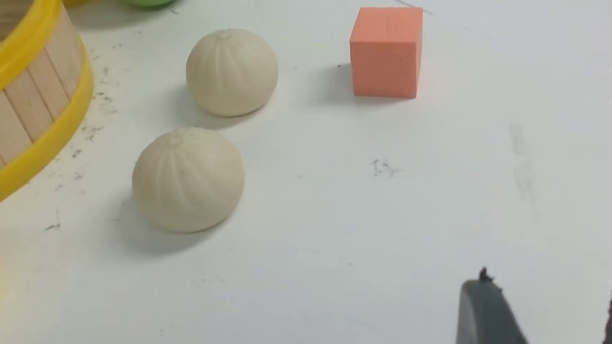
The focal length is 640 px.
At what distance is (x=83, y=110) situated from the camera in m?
0.365

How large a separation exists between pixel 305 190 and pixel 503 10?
0.608 ft

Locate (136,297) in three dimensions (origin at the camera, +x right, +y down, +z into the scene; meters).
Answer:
(-0.072, 0.053, 0.273)

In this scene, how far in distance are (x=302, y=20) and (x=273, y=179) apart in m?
0.145

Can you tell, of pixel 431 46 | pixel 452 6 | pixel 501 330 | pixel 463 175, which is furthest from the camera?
pixel 452 6

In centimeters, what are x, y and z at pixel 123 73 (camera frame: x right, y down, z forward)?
(-11.3, -6.1, 39.8)

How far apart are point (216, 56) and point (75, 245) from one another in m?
0.117

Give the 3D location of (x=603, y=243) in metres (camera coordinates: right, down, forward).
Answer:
(0.121, 0.029, 0.264)

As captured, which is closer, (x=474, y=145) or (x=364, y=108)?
(x=474, y=145)

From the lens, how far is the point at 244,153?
0.331 metres

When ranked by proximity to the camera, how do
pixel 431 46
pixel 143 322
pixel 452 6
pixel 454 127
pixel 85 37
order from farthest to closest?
pixel 85 37 → pixel 452 6 → pixel 431 46 → pixel 454 127 → pixel 143 322

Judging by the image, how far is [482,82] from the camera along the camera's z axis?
1.144 ft

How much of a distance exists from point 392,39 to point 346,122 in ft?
0.159

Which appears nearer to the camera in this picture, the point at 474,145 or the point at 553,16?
the point at 474,145

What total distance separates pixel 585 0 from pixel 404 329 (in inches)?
10.10

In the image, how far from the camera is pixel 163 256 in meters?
0.287

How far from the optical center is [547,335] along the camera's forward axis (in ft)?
0.779

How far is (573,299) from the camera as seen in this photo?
24.7 centimetres

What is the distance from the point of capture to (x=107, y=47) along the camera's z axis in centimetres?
42.1

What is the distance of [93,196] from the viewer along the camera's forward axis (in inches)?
12.65

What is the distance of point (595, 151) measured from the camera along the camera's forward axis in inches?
11.86

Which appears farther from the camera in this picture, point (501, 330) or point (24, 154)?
point (24, 154)

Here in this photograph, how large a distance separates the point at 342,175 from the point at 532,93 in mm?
112
